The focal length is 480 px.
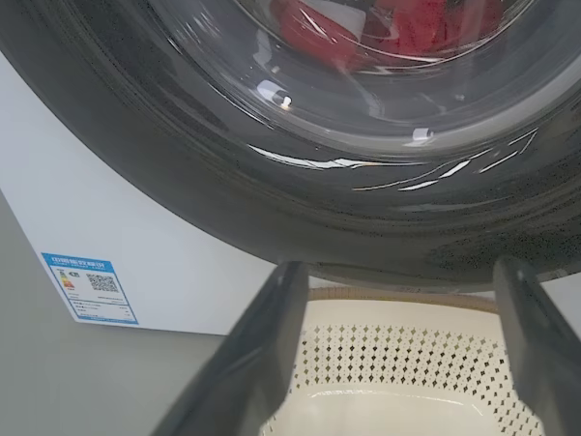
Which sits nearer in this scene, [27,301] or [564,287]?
[564,287]

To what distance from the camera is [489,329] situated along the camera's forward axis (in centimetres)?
44.9

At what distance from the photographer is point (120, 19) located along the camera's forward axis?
31.1 centimetres

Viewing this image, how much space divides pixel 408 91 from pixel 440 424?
1.166ft

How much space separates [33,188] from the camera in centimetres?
44.9

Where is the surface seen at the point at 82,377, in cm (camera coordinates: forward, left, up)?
(56.9, 21.8, -17.2)

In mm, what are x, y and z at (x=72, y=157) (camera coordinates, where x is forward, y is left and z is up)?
(415, 168, 48)

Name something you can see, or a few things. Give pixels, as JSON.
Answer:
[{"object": "clothes", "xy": [415, 18]}]

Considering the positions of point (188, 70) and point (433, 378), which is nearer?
point (188, 70)

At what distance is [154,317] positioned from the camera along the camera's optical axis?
568mm

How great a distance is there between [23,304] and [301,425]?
0.369 meters

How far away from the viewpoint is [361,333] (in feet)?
1.602

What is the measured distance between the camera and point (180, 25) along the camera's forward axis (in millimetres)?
331

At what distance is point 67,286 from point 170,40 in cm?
32.7

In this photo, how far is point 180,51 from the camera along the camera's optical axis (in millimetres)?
334

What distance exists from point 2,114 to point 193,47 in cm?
16.1

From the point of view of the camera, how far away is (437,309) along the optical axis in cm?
45.5

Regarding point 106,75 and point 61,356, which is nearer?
point 106,75
